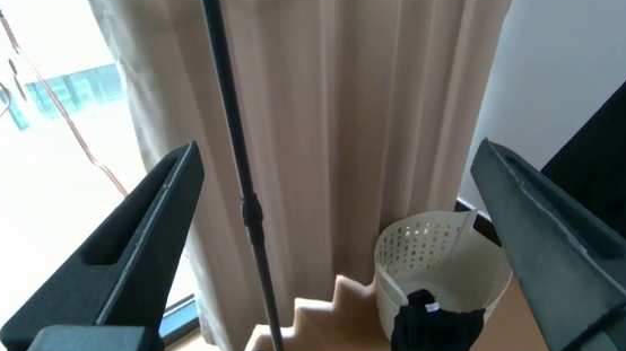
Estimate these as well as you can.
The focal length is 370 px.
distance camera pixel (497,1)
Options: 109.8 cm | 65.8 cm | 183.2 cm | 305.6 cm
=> 109.8 cm
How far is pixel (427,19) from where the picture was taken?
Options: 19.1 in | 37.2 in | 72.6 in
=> 37.2 in
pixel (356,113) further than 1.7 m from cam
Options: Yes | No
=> No
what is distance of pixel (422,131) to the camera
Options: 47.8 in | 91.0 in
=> 47.8 in
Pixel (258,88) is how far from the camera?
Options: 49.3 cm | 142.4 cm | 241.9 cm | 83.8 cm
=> 83.8 cm
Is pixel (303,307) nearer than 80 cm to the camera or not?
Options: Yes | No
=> No
